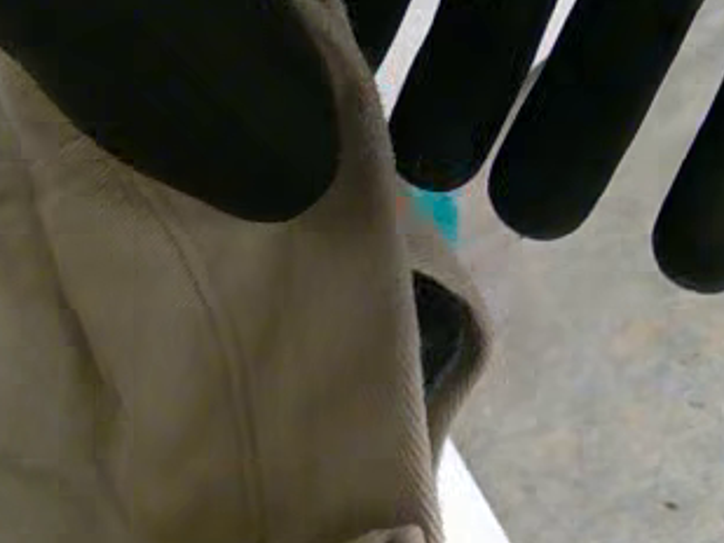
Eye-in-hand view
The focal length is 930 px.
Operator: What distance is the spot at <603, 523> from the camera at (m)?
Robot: 0.58 meters, roughly.
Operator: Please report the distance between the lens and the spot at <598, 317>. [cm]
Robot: Roughly 65 centimeters from the viewpoint.
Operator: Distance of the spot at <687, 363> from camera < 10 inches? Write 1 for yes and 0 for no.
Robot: 0
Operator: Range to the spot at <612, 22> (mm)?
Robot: The depth is 130 millimeters.
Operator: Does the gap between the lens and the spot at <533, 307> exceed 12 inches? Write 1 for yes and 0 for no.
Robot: 1
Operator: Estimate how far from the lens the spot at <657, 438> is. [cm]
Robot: Approximately 58 centimeters.
